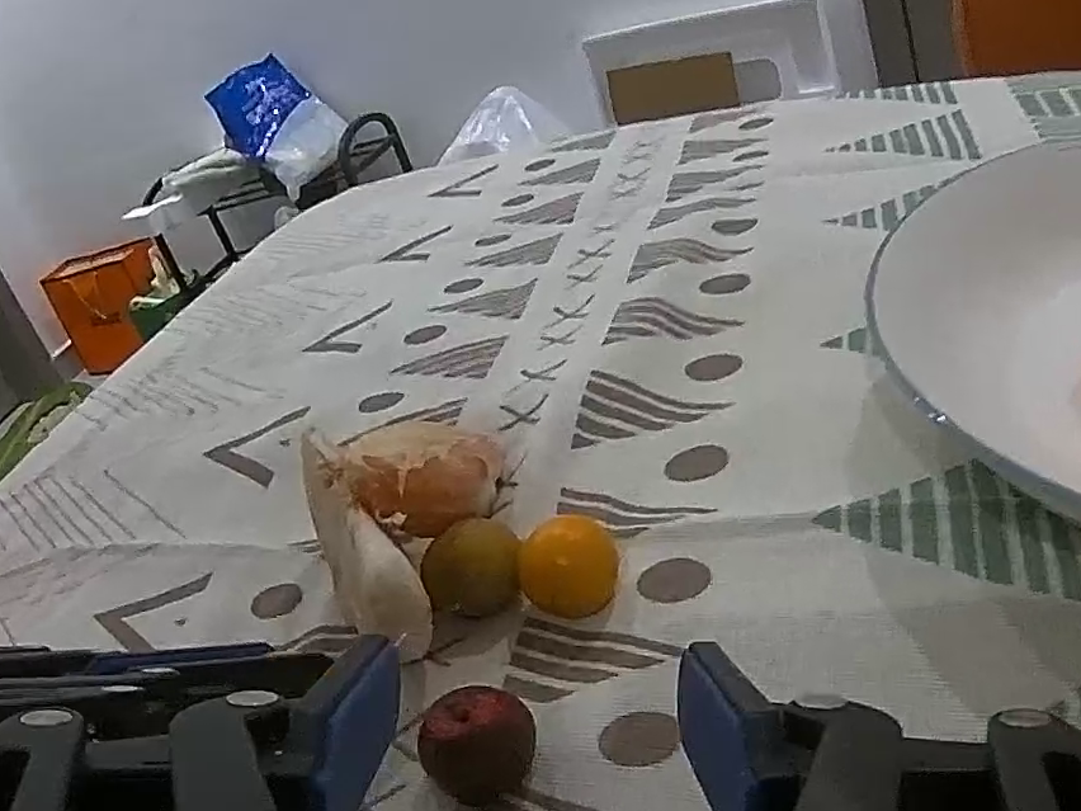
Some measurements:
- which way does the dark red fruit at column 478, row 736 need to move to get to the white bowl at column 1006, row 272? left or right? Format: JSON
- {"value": "right"}
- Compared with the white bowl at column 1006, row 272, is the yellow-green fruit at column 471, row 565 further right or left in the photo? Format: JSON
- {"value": "left"}
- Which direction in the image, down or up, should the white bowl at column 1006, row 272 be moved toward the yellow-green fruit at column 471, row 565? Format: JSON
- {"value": "down"}
